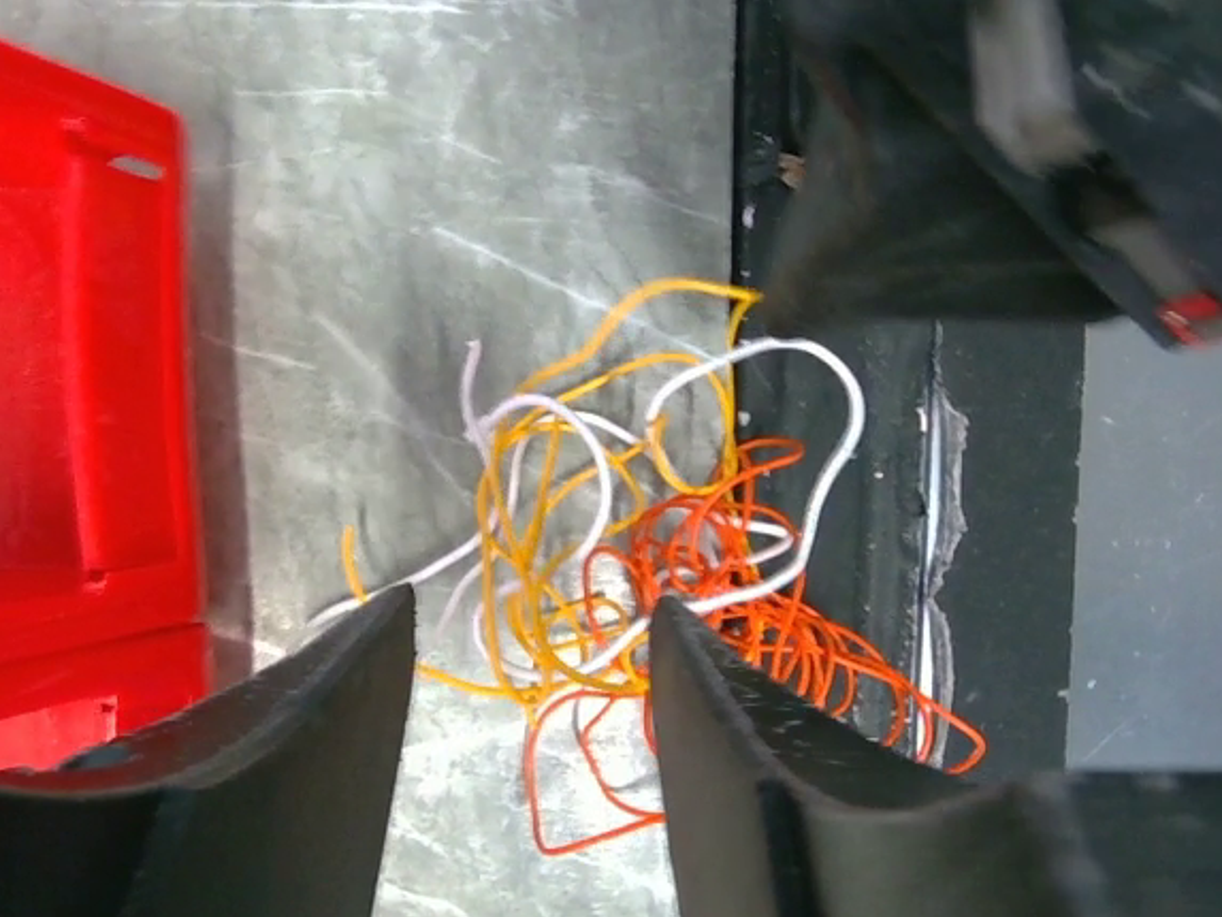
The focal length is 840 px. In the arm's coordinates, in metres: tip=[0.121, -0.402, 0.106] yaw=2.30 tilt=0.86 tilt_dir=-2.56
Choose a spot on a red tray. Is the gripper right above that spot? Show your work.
Red tray: at (43, 527)
Spot straight below the gripper: (494, 563)
Offset right in the picture ≈ -0.117 m
Offset up in the picture ≈ 0.010 m
Picture right, in the arm's axes = (cos(yaw), sin(yaw)) = (cos(2.30), sin(2.30)) = (-0.666, 0.746)
Picture up, in the arm's axes = (-sin(yaw), cos(yaw)) = (-0.746, -0.666)
Move = offset right * picture right + offset up * picture up = -0.117 * (-0.666, 0.746) + 0.010 * (-0.746, -0.666) = (0.070, -0.094) m
Target = tip + move = (0.121, -0.402) + (0.070, -0.094) = (0.191, -0.496) m
Distance to move = sqrt(0.070^2 + (-0.094)^2) = 0.117 m
Lined up (within 0.02 m)? 0.117 >= 0.02, so no
